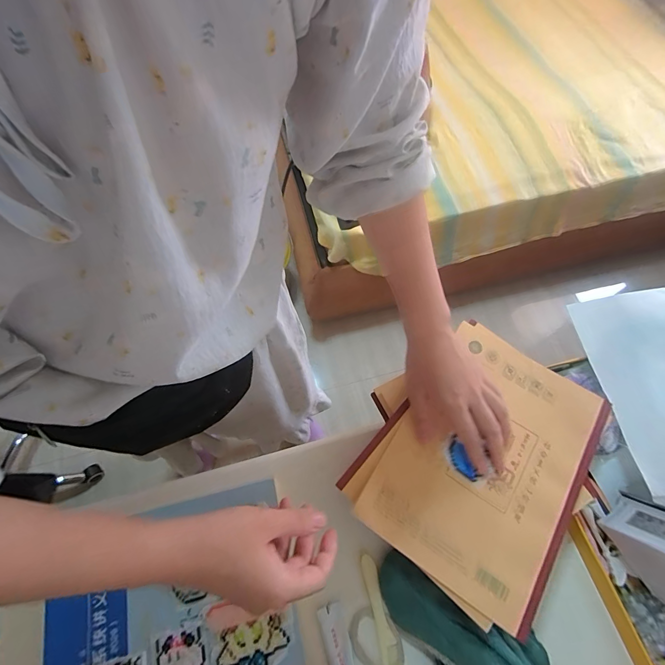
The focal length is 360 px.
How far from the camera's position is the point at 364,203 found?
0.354 metres

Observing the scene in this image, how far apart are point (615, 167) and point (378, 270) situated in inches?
31.68

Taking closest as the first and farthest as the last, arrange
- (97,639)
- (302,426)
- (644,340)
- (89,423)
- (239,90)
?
1. (239,90)
2. (89,423)
3. (97,639)
4. (644,340)
5. (302,426)

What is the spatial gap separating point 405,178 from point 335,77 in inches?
5.35

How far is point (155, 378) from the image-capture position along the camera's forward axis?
11.05 inches

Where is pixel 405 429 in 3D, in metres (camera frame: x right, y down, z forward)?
(0.079, 0.106, 0.389)

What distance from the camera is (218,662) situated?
13.96 inches

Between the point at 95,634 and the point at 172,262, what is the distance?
1.339ft

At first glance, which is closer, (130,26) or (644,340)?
(130,26)

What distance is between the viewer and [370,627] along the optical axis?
1.266 feet

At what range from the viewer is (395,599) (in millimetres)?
379

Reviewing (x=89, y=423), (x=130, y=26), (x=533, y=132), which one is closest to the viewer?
(x=130, y=26)

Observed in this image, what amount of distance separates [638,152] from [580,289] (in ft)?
1.997

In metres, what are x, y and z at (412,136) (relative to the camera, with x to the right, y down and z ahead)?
(0.073, -0.179, 0.326)

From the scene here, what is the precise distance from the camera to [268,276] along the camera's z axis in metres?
0.359

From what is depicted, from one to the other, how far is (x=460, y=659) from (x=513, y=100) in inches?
59.49

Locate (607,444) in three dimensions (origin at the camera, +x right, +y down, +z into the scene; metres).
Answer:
(0.337, 0.137, 0.438)

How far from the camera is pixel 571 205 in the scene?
3.867 ft

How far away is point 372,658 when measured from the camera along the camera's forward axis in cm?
37.4

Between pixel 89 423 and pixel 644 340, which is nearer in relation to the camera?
pixel 89 423

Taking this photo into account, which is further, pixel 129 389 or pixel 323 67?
pixel 129 389

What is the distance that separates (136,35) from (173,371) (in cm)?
20.6

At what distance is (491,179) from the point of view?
3.669ft
